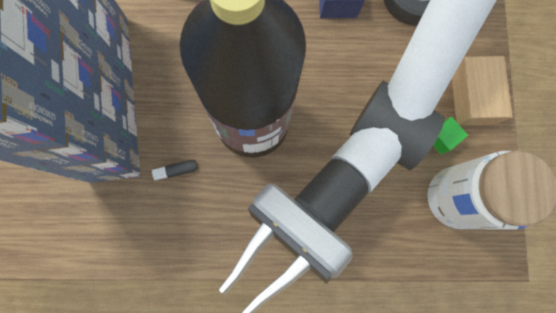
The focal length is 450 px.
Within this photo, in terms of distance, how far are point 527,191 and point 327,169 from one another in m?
0.176

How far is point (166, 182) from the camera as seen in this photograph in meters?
0.524

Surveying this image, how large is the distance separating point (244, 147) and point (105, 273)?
0.217 metres

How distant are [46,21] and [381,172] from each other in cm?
29.8

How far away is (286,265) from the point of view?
0.514 meters

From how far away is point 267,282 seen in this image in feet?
4.472

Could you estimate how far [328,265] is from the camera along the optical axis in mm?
369

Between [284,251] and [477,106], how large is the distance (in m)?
0.277

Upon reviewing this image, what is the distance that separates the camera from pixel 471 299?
1372mm

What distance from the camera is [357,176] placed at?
0.396 meters

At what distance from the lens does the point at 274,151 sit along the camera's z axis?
534mm

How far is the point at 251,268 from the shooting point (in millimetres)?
512

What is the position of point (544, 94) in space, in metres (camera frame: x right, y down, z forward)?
(0.892, -0.208, 1.482)

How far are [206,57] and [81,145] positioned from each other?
14.7 centimetres

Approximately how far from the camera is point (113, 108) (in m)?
0.454

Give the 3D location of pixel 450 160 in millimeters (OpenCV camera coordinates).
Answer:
(209, 5, 538)

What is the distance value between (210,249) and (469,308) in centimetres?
113.9

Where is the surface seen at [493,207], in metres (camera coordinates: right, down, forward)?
(0.189, 0.045, 0.390)
